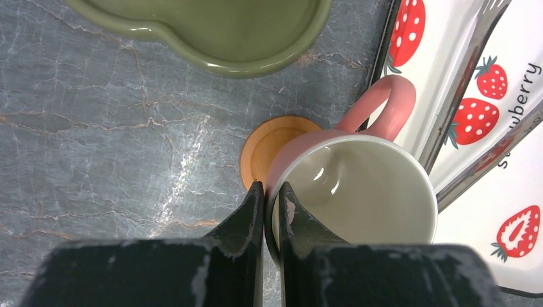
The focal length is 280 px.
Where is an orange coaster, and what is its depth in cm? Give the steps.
Position in the image: (283, 128)
Edge pixels: (241, 176), (299, 117)
Size in pixels = √((299 - 241)² + (176 - 117)²) = 83 px
Real size ≈ 7.7 cm
Distance from the camera = focal length × real size / size in pixels = 280 × 7.7 / 83 = 26.0 cm
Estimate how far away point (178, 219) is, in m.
0.257
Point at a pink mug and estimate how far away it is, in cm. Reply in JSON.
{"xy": [360, 183], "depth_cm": 18.3}
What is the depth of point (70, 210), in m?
0.246
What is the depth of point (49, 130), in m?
0.238
